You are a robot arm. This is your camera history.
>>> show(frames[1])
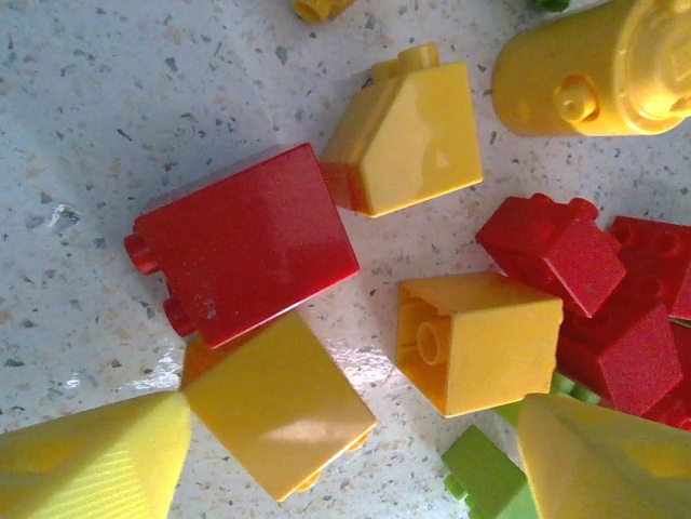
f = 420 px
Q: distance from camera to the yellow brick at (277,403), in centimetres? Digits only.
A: 9.7
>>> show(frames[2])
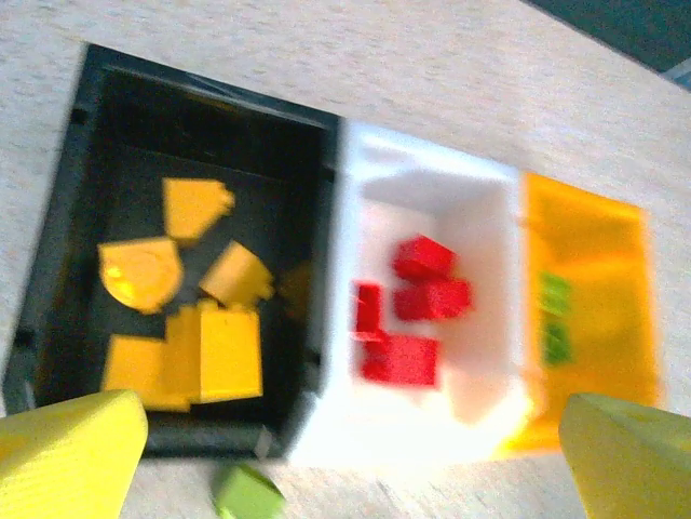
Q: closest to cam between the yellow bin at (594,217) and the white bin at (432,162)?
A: white bin
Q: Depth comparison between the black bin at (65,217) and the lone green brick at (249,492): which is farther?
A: lone green brick
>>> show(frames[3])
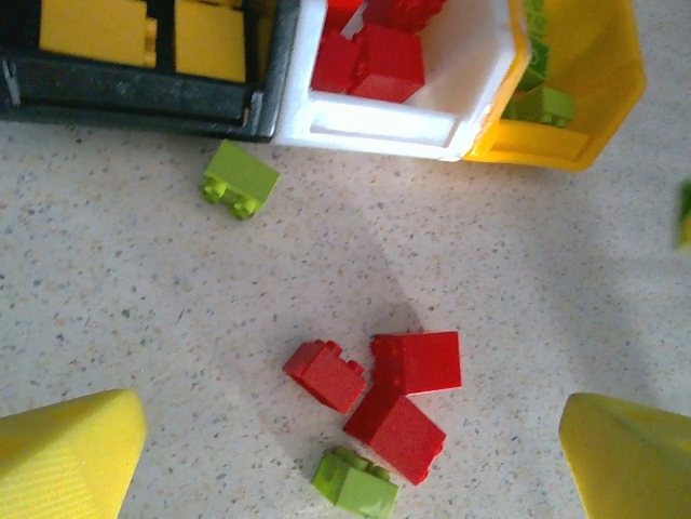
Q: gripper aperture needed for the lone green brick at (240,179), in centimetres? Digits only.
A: 3.1
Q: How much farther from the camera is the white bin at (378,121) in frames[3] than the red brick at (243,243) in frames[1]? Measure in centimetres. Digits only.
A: 13.9
